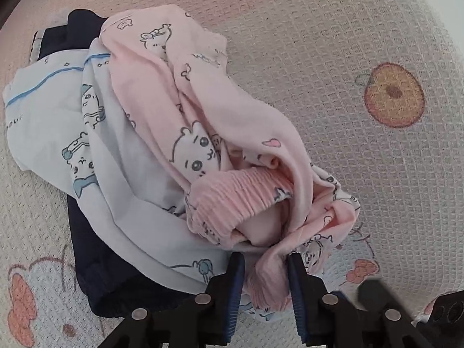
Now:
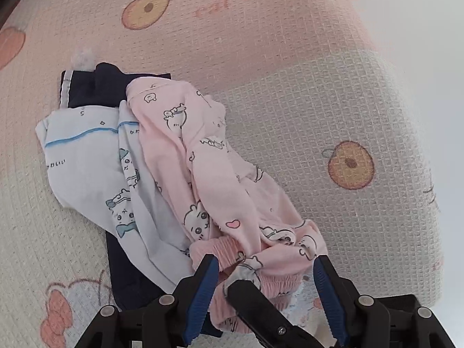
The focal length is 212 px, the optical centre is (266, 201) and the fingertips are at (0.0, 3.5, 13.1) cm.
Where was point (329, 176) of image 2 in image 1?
[367, 109]
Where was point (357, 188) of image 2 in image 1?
[404, 126]
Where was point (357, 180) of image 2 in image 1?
[404, 115]
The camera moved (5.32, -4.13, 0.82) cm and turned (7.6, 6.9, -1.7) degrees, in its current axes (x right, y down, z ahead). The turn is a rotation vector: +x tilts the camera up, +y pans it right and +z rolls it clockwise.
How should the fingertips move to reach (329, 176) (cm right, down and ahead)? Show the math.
Same point in image 1: (367, 109)
Lens distortion: too large to triangulate
Depth ≈ 25.4 cm
Right of the camera ≈ 7.9 cm
Down from the camera ≈ -3.1 cm
From the fingertips = (right, down, depth) - fingertips = (7.9, -3.1, 25.4) - (0.0, 3.5, 13.1) = (7.9, -6.6, 12.3) cm
Is that point where the fingertips would close? no
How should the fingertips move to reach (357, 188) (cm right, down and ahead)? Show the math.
Same point in image 1: (404, 126)
Lens distortion: too large to triangulate
Depth ≈ 24.5 cm
Right of the camera ≈ 11.4 cm
Down from the camera ≈ -1.5 cm
From the fingertips = (right, down, depth) - fingertips = (11.4, -1.5, 24.5) - (0.0, 3.5, 13.1) = (11.4, -5.0, 11.4) cm
Is that point where the fingertips would close? no
